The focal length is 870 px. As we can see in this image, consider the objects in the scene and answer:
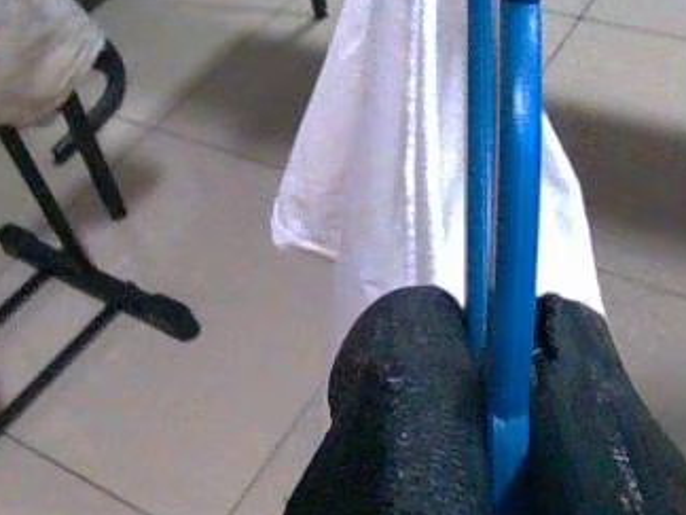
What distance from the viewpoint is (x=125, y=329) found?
1106 mm

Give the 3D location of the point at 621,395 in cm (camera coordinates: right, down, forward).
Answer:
(2.3, 1.1, 7.0)

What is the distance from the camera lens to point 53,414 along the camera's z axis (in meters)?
1.042

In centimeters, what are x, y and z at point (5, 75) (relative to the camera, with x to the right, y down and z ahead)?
(-32.0, -17.3, 83.3)

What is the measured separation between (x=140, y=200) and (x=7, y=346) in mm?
277

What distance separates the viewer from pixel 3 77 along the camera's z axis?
83.4 centimetres

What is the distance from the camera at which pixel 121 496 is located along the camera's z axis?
0.960 m

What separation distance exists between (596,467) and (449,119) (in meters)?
0.078

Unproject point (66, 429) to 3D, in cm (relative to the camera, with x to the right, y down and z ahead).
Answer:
(-32.3, 20.1, 102.4)

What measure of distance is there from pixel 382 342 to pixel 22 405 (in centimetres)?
106.2

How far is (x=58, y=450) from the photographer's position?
100.9 centimetres

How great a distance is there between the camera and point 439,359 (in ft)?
0.239

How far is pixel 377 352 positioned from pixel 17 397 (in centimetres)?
107.0

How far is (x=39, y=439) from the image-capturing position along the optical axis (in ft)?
3.352

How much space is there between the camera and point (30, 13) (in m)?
0.808

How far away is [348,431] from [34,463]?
40.06 inches

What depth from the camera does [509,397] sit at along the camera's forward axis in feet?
0.231
